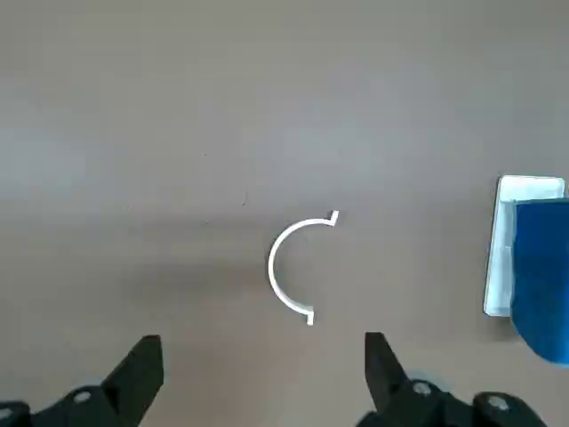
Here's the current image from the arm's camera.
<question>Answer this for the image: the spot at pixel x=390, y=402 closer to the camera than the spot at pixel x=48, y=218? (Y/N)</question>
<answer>Y</answer>
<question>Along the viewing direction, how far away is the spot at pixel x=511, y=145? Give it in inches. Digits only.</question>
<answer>22.2</answer>
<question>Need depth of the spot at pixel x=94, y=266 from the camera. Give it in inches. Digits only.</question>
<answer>22.6</answer>
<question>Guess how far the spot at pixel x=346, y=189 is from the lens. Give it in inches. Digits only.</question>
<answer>22.4</answer>
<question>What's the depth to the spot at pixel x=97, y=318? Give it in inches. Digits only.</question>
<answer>22.9</answer>
